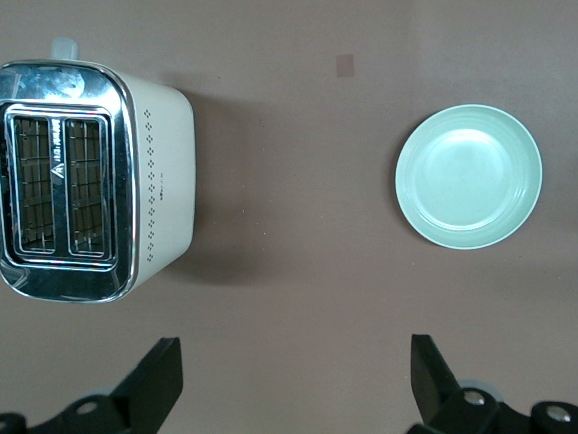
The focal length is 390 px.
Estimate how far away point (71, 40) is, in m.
0.542
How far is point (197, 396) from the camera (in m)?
0.614
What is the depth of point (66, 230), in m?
0.393
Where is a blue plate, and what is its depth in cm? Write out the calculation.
Location: (470, 164)
Endpoints: (396, 177), (541, 177)
Apparent size = 541 - 396 = 145 px
Actual size ~ 19.8 cm
Depth = focal length * actual size / apparent size = 390 * 19.8 / 145 = 53.3 cm
